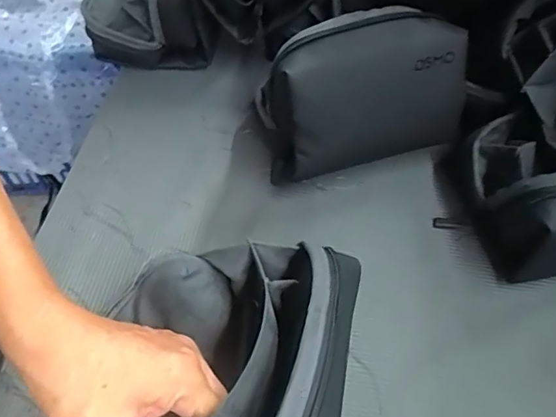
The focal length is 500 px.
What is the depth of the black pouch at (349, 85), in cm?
42.4
